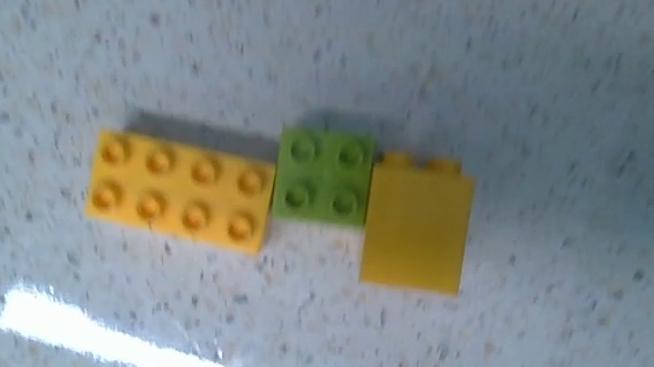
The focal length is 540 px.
The yellow brick at (x=156, y=185) is approximately 0.031 m in width.
Along the camera's viewing axis, the yellow brick at (x=156, y=185) is 0.185 m out.
The Euclidean distance from the green brick at (x=325, y=167) to the yellow brick at (x=156, y=185) measures 0.058 m.
